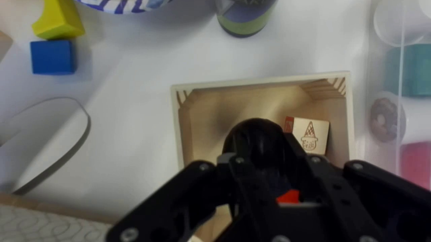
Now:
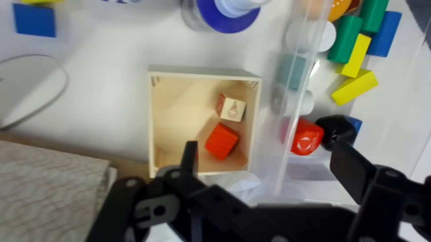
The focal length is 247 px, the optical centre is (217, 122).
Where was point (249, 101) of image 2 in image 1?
[333, 119]
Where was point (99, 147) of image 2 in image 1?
[127, 212]
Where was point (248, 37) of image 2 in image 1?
[313, 35]
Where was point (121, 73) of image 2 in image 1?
[150, 107]
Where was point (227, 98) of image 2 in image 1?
[296, 119]
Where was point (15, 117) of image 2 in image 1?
[30, 176]
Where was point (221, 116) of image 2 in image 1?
hidden
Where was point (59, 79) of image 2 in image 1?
[79, 123]
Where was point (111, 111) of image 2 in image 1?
[141, 159]
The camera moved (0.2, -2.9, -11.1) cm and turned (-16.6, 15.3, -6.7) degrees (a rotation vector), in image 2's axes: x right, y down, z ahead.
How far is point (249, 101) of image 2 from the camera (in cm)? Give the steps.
Same point in image 1: (333, 119)
Lens distortion: small
Without the rotation = (333, 119) rotated by (16.6, -15.3, 6.7) degrees = (266, 58)
Parallax in y = 58 - 101 = -43 px
Pixels from centre = 58 - 122 = -64 px
Depth = (focal length · move down - pixels from centre · move ahead) / parallax = (247 · (-2.9) - (-64) · (-11.1)) / (-43) = (-716.3 - 710.4) / (-43) = -1426.7 / (-43) = 33.2 cm
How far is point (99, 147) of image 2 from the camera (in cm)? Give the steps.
Same point in image 1: (127, 212)
Lens distortion: small
Without the rotation = (127, 212) rotated by (16.6, -15.3, 6.7) degrees = (43, 128)
Parallax in x = 43 - 99 = -56 px
Pixels from centre = 43 - 217 = -174 px
Depth = (focal length · move right - pixels from centre · move ahead) / parallax = (247 · 0.2 - (-174) · (-11.1)) / (-56) = (49.4 - 1931.4) / (-56) = -1882 / (-56) = 33.6 cm
